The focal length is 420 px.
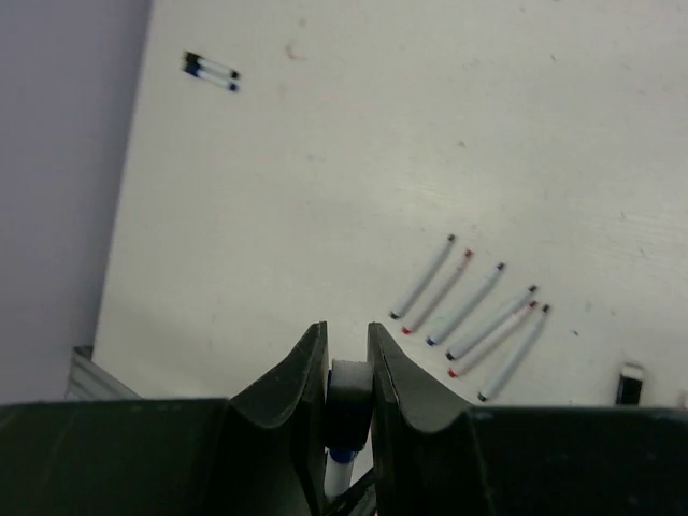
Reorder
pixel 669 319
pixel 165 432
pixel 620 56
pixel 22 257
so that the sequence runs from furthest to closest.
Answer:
pixel 22 257, pixel 620 56, pixel 669 319, pixel 165 432

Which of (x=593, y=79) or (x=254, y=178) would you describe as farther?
(x=254, y=178)

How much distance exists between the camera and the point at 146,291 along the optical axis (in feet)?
1.94

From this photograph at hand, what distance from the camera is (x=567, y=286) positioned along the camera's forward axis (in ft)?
0.99

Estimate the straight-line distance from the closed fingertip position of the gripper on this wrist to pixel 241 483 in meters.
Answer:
0.11

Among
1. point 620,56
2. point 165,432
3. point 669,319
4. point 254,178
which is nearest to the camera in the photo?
point 165,432

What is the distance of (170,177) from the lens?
57.6 centimetres

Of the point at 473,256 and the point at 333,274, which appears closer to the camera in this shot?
the point at 473,256

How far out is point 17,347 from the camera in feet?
2.00

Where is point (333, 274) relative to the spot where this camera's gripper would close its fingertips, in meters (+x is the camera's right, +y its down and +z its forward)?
(-0.017, -0.008, 0.265)

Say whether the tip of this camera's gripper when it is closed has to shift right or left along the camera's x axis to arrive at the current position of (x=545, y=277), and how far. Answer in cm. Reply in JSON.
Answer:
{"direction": "right", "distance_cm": 14.3}

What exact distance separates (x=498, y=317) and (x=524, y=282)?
0.03 metres

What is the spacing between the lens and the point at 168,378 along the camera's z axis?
55.0cm

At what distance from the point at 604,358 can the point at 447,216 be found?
0.15 metres

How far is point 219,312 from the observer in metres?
0.50

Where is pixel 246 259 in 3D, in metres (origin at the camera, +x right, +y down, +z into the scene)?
(-0.121, -0.006, 0.484)

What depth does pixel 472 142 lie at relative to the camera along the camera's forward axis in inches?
13.64

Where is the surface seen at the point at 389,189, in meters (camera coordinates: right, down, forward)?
(0.034, -0.068, 0.386)

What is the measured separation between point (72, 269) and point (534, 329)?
2.157 ft

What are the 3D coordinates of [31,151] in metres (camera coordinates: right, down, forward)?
(-0.437, -0.155, 0.568)

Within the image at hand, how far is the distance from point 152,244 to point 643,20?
0.59 metres

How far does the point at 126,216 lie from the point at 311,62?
37.7cm

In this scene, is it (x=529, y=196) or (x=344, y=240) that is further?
(x=344, y=240)

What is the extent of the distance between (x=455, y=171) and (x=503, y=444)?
1.122 feet

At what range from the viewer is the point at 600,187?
0.964 feet

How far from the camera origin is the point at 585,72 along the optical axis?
0.30 meters

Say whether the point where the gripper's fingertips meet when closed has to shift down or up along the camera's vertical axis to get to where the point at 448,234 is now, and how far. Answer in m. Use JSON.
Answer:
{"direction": "up", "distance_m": 0.043}
